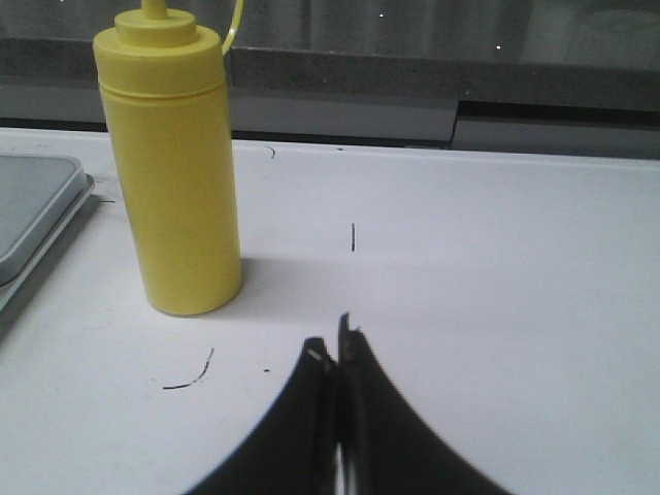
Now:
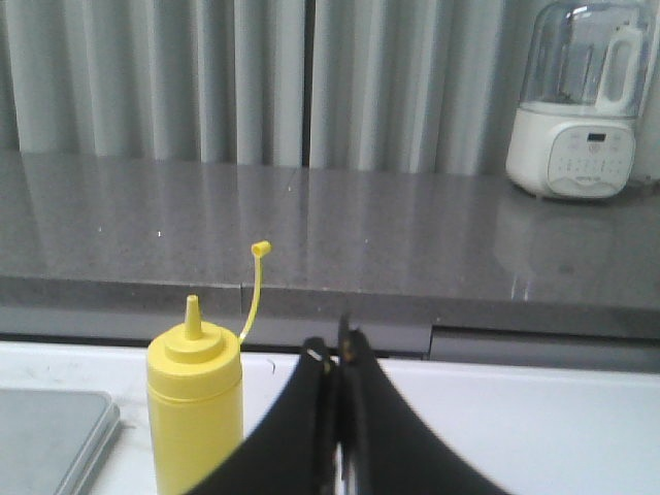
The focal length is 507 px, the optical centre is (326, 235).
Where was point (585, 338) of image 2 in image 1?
[636, 118]
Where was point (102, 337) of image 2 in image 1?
[73, 122]
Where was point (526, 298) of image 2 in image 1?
[576, 61]
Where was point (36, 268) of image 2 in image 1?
out of view
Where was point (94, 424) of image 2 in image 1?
[59, 184]
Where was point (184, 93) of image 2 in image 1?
out of view
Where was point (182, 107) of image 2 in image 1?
out of view
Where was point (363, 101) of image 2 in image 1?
out of view
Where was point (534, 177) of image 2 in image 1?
out of view
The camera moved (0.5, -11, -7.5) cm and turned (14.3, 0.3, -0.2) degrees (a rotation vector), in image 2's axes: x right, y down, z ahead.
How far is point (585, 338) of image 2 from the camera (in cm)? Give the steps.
Match in image 1: (636, 118)
Lens distortion: small
Corrected for the turn = (636, 118) rotated by (-14.3, -0.3, 0.2) degrees = (625, 248)
Disparity in y = 248 − 338 = -90 px
Pixels from centre = 248 − 235 = 13 px
Depth = (focal length × move down − pixels from centre × move ahead) ÷ disparity = (507 × (-11) − 13 × (-7.5)) ÷ (-90) = (-5577 − (-97.5)) ÷ (-90) = -5479.5 ÷ (-90) = 60.9 cm
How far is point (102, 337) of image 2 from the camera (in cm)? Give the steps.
Match in image 1: (73, 122)
Lens distortion: small
Corrected for the turn = (73, 122) rotated by (-14.3, -0.3, 0.2) degrees = (76, 249)
Disparity in y = 249 − 337 = -88 px
Pixels from centre = 249 − 235 = 14 px
Depth = (focal length × move down − pixels from centre × move ahead) ÷ disparity = (507 × (-11) − 14 × (-7.5)) ÷ (-88) = (-5577 − (-105)) ÷ (-88) = -5472 ÷ (-88) = 62.2 cm
